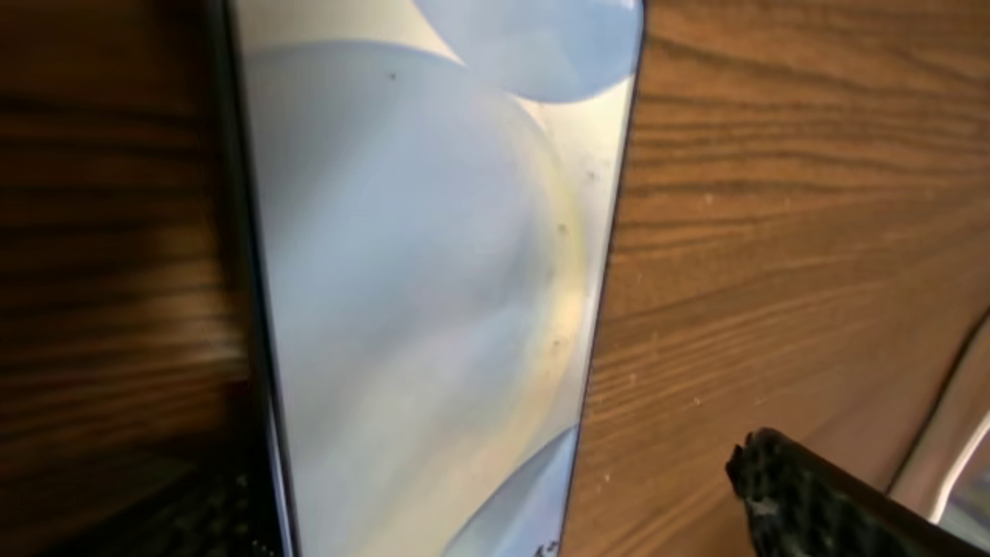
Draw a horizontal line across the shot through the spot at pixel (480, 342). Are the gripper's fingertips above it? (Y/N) N
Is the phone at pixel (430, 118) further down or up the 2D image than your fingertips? up
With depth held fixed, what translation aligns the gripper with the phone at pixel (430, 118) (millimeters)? left: 10, then up: 60
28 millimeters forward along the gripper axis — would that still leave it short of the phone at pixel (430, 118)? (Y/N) N
